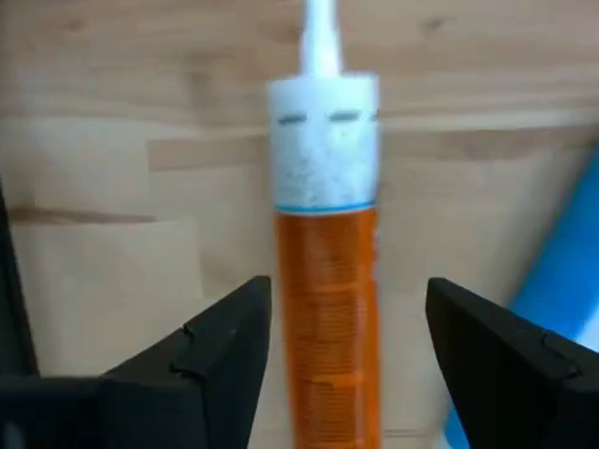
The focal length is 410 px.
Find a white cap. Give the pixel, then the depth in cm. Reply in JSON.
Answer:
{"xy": [326, 162], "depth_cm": 16.0}

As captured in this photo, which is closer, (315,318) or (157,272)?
(315,318)

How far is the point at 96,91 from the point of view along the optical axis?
0.698ft

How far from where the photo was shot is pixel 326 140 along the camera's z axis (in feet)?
0.52

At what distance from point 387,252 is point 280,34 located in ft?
0.42

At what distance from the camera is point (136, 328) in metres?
0.25

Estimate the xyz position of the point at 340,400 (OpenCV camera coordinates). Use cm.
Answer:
(1.8, 7.9, 18.0)

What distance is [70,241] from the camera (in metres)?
0.23

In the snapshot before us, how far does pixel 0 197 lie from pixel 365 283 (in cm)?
20.0

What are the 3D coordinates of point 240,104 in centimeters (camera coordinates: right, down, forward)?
(-3.0, -6.2, 21.0)

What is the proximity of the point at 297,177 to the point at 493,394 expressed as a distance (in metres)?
0.11

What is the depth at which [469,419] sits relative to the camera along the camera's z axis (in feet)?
0.27

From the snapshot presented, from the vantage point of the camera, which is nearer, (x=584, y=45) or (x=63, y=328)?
(x=584, y=45)

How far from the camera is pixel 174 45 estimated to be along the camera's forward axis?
8.07 inches

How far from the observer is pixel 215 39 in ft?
0.67

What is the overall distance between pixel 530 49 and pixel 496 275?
0.393ft

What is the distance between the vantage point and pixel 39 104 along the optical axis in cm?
21.6

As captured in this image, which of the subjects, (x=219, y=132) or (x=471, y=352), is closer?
(x=471, y=352)
